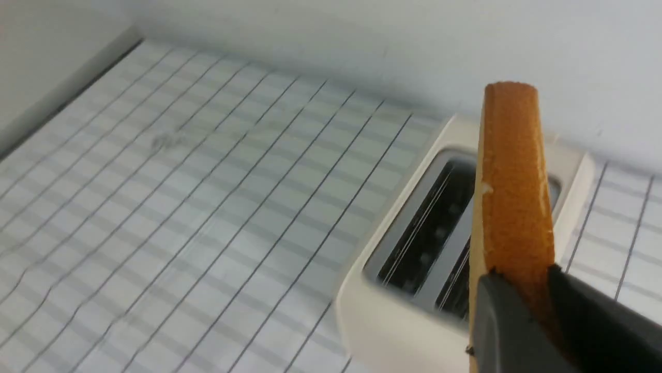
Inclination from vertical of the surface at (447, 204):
88 deg
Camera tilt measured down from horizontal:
52 deg
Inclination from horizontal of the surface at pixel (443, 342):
79 deg
